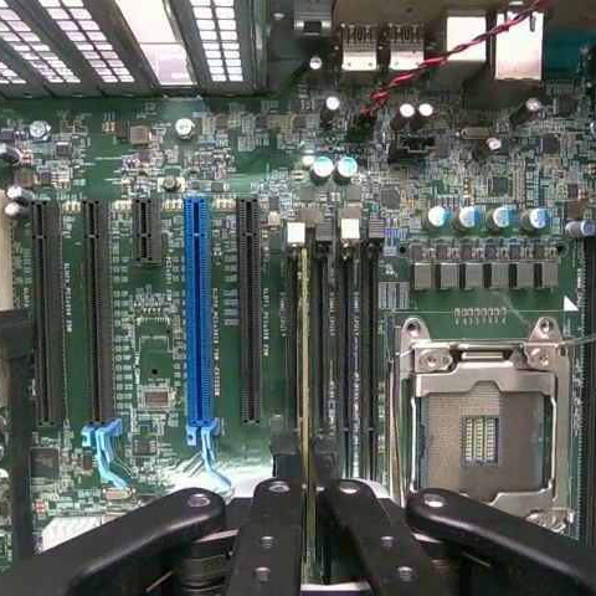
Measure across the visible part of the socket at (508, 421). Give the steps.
Real span ≈ 6.7 cm
Edges: (414, 423), (571, 421)
Span in the image = √((571 − 414)² + (423 − 421)²) = 157 px
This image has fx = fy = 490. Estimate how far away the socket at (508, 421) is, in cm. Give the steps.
Depth = focal length × real span ÷ span in the image = 490 × 6.7 ÷ 157 = 20.9 cm
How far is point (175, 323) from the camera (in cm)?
20.2
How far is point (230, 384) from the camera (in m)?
0.203
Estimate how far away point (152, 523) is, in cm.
9.1
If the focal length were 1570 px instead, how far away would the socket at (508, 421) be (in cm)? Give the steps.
Depth = focal length × real span ÷ span in the image = 1570 × 6.7 ÷ 157 = 67.0 cm
